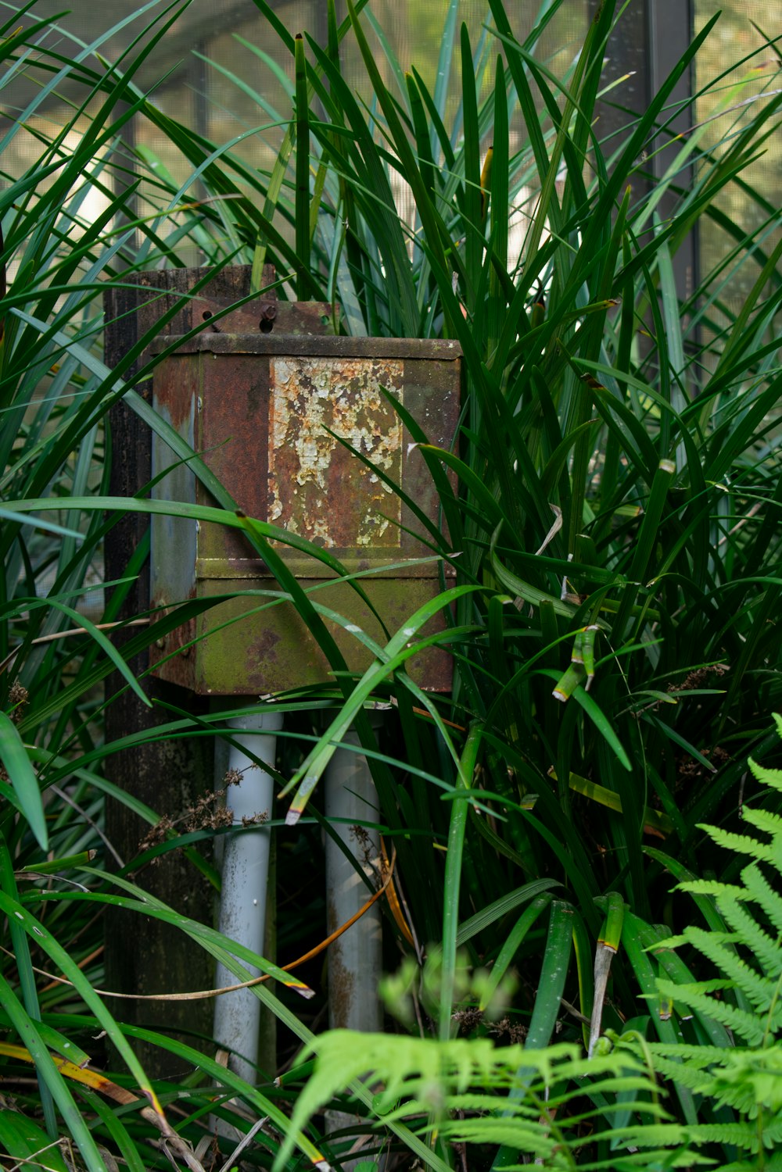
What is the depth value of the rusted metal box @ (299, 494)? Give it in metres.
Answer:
1.33
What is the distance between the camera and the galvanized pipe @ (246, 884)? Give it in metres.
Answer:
1.37
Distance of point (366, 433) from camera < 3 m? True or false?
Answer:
true
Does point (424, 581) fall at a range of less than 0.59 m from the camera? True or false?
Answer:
false
